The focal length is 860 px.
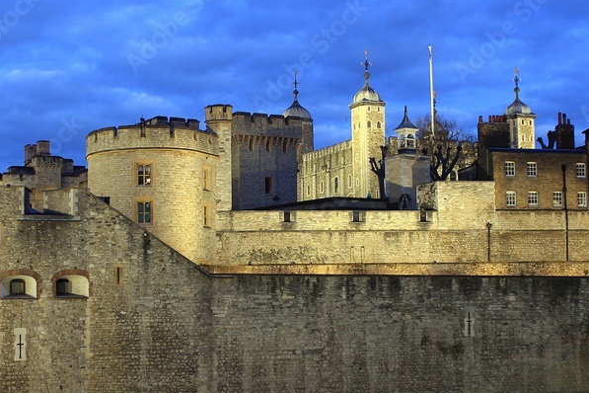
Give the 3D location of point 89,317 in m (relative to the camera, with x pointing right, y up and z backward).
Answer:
(-5.96, -3.51, -24.55)

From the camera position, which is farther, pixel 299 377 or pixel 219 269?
pixel 219 269

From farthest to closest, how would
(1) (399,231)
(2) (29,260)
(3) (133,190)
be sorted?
(1) (399,231) → (3) (133,190) → (2) (29,260)

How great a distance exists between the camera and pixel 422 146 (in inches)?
2596

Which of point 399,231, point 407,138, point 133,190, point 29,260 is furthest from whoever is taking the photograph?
point 407,138

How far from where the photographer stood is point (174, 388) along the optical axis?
24692mm

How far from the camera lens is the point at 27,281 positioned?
2457 cm

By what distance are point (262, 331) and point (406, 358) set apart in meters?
4.51

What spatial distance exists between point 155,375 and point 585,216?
3040 cm

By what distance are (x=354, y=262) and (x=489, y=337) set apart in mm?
13504

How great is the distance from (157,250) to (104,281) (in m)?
1.80

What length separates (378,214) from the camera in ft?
133

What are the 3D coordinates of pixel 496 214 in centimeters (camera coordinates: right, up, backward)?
(1022, -94, -4420)

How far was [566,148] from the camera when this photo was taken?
5370 centimetres

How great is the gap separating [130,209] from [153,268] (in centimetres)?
963

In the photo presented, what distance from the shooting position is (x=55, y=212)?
24.6m

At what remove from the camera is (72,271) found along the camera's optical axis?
24486 mm

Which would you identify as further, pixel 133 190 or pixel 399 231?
pixel 399 231

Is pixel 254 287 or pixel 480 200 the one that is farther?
pixel 480 200

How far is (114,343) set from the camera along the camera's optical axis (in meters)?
24.6

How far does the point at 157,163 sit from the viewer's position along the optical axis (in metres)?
34.3

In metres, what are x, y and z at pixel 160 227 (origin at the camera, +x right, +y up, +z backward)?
(-5.44, -1.26, -34.52)

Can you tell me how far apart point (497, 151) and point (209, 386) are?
89.3 ft
